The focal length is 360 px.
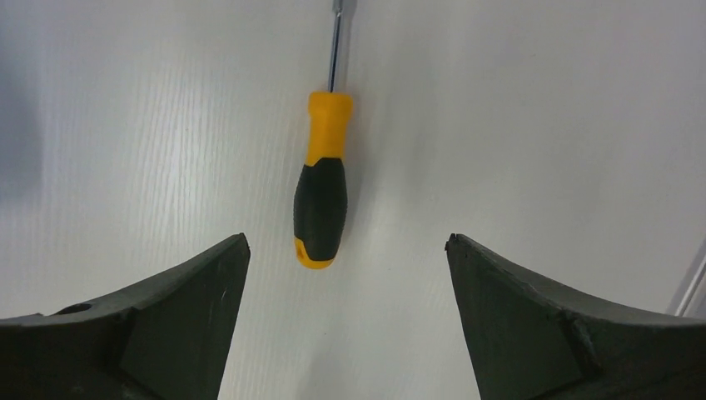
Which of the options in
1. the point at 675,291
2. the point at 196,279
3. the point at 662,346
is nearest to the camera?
the point at 662,346

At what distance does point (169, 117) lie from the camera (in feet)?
0.727

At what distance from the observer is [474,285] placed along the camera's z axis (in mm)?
117

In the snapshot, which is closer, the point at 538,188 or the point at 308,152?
the point at 308,152

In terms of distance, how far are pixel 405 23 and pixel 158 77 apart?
0.152 metres

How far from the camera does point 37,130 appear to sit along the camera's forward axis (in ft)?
0.715

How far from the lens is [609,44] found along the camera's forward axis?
0.227 meters

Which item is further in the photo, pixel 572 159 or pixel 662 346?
pixel 572 159

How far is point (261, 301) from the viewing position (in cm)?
26.3

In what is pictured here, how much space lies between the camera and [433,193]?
0.248m

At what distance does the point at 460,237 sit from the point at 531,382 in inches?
2.46

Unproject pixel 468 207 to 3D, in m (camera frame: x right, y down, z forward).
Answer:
(0.082, 0.004, 0.252)

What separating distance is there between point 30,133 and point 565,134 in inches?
13.47

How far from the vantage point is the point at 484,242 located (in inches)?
10.27

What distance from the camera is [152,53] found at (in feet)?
0.692

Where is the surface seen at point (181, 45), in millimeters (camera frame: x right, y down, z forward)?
(-100, -92, 211)

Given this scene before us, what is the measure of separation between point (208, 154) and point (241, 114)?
3.4 cm

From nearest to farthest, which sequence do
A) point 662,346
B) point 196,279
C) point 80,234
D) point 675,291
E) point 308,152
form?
point 662,346 < point 196,279 < point 308,152 < point 80,234 < point 675,291

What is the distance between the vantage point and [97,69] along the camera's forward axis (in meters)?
0.211

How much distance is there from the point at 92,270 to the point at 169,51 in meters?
0.158

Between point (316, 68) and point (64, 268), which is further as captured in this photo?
point (64, 268)

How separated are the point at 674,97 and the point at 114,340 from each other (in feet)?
1.076

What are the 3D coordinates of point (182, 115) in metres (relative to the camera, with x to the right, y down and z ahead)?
(-0.104, -0.053, 0.222)
